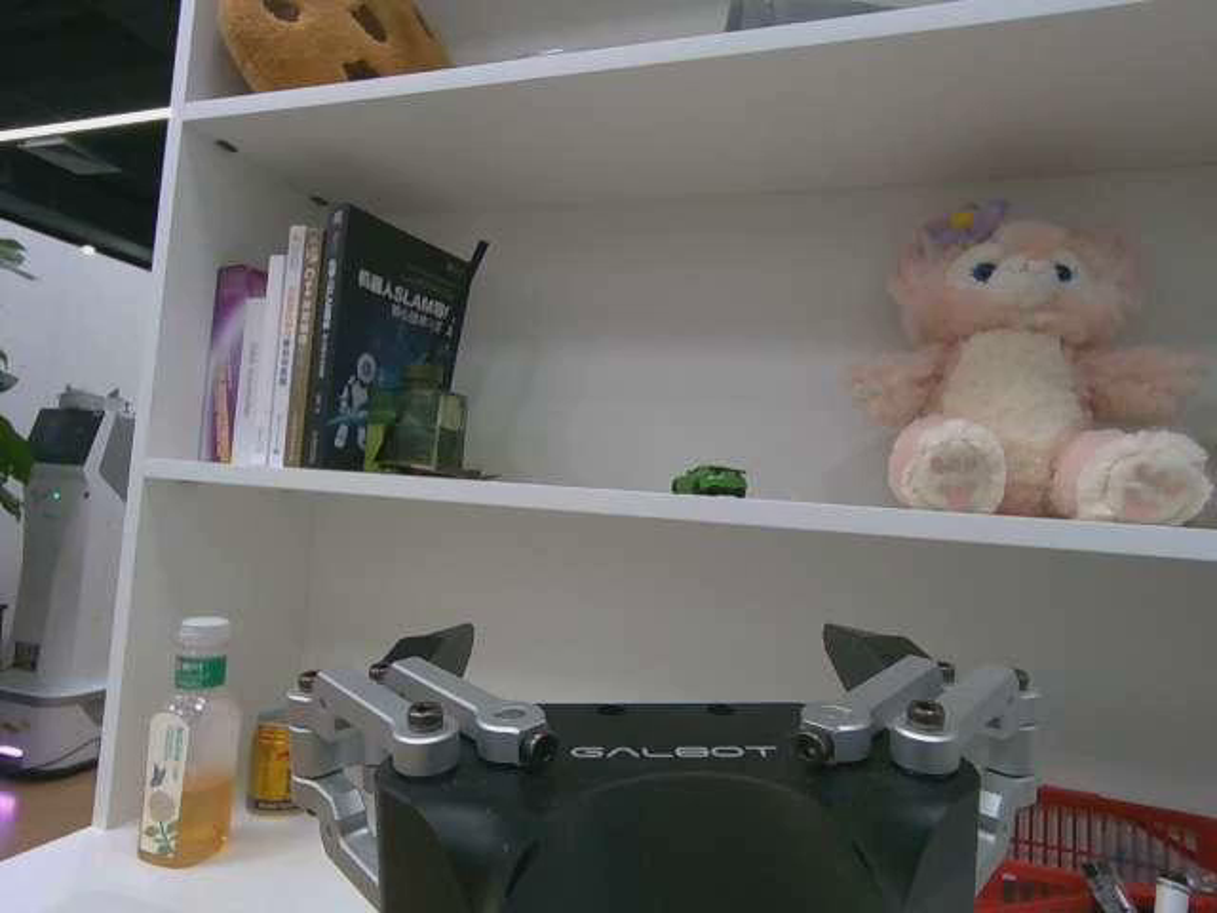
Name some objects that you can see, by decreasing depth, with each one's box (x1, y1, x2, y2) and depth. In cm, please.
white robot: [0, 388, 133, 774]; 256.2 cm
dark blue book: [302, 204, 487, 470]; 77.7 cm
purple book: [200, 264, 266, 462]; 75.8 cm
white book: [232, 299, 266, 464]; 74.5 cm
yellow can: [247, 709, 297, 812]; 74.3 cm
white robot: [335, 352, 377, 451]; 73.7 cm
white book: [240, 255, 285, 466]; 72.7 cm
white book: [268, 224, 308, 468]; 72.4 cm
red plastic basket: [976, 787, 1217, 913]; 64.0 cm
plastic juice bottle: [139, 616, 240, 867]; 63.5 cm
pink plush toy: [852, 202, 1211, 525]; 56.1 cm
green toy car: [671, 466, 747, 498]; 55.9 cm

